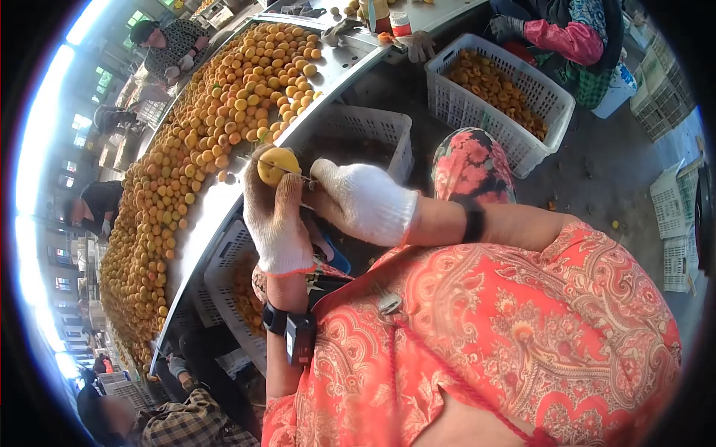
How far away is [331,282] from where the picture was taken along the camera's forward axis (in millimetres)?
463

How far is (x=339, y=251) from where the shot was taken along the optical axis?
87.8cm

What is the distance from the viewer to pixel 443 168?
0.401 meters

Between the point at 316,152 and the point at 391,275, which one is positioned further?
the point at 316,152

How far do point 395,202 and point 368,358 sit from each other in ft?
0.490

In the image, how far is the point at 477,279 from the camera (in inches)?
6.79

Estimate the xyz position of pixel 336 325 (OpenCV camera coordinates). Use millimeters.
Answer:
(-31, 111, 221)

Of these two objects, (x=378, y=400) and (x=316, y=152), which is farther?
(x=316, y=152)

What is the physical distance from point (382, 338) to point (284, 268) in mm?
123

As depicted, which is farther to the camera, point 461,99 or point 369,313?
point 461,99

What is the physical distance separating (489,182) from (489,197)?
0.084ft

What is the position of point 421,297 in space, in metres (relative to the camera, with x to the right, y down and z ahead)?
(0.051, 0.071, 0.198)

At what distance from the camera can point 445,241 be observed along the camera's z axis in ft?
0.729

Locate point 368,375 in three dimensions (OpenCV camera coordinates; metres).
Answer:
(0.003, 0.133, 0.163)

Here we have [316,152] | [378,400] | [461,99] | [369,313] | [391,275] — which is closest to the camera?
[378,400]

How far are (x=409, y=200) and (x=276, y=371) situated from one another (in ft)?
0.914

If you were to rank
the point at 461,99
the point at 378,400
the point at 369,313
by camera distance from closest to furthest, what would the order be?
1. the point at 378,400
2. the point at 369,313
3. the point at 461,99

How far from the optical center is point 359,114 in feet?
2.309

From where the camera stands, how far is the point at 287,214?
0.714ft

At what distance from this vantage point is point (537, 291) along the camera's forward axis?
0.131 metres

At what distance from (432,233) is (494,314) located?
0.339 feet

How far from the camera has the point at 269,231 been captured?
0.218 meters

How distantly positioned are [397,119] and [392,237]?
1.779 ft
